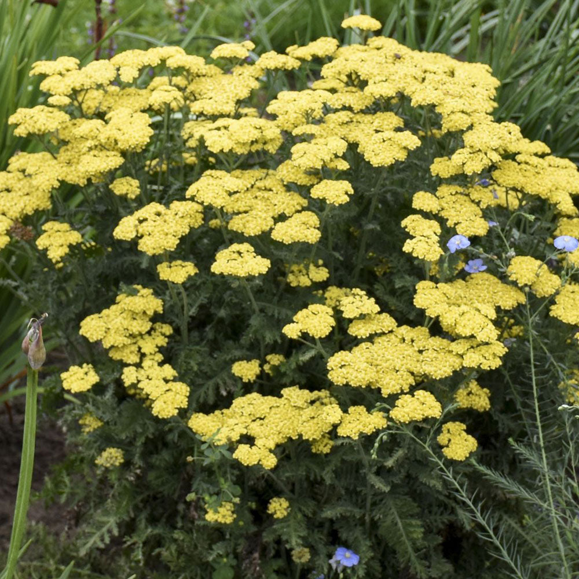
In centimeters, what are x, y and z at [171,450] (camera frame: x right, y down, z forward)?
(-34, 47, 241)

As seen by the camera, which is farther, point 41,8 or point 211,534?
point 41,8

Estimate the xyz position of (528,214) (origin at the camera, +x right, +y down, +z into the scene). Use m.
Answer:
(0.69, -0.22, 2.39)

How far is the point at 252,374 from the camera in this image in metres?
2.28

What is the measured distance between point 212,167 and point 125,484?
108cm

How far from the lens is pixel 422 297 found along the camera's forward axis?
6.99 ft

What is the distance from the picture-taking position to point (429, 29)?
3.71 metres

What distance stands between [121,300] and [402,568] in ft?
3.52

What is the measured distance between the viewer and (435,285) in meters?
2.29

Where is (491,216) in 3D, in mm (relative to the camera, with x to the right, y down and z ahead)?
(600, -216, 2469)

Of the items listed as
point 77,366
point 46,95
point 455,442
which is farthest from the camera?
point 46,95

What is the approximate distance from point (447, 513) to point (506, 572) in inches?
10.4

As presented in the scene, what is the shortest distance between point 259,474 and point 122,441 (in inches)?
18.7

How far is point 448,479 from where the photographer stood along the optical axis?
2246mm

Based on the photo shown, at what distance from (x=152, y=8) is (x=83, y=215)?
3.14 metres

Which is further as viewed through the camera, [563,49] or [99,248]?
[563,49]

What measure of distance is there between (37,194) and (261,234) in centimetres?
65

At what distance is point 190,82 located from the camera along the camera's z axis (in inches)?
103

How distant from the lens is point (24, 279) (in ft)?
10.0

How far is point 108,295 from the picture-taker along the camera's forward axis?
103 inches

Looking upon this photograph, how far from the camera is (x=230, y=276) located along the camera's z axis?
91.2 inches

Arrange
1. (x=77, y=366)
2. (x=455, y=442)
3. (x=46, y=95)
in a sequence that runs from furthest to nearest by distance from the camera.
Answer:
(x=46, y=95), (x=77, y=366), (x=455, y=442)

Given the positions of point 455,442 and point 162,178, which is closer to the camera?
point 455,442
